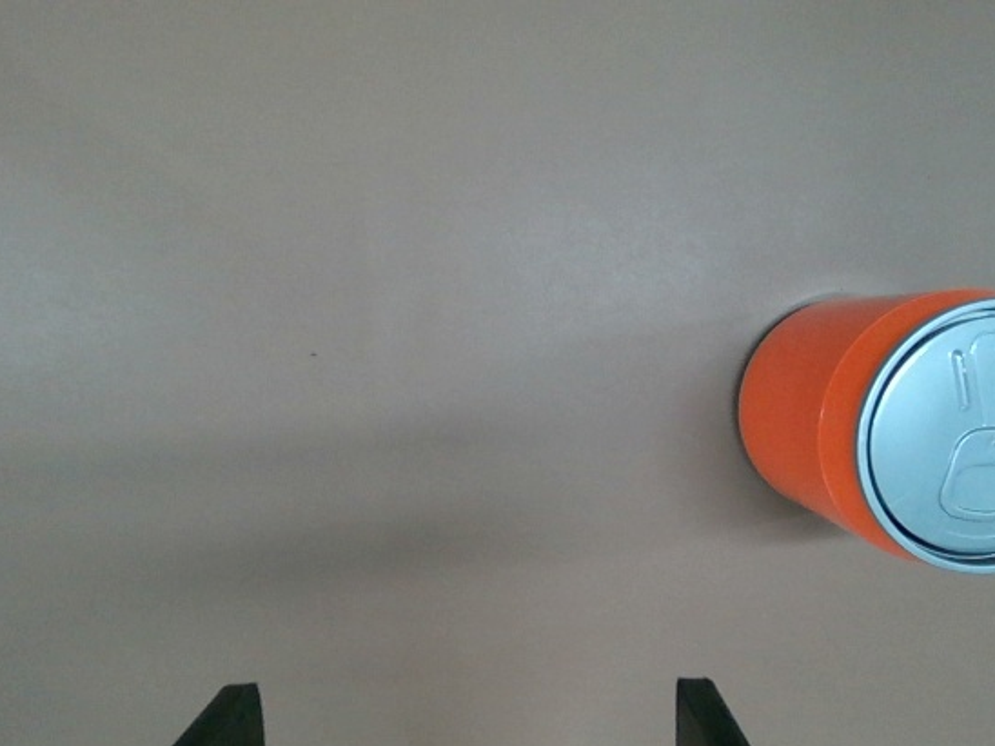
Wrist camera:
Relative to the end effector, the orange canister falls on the right.
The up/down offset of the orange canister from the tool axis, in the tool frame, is 4.2 cm up.
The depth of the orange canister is 41.2 cm.
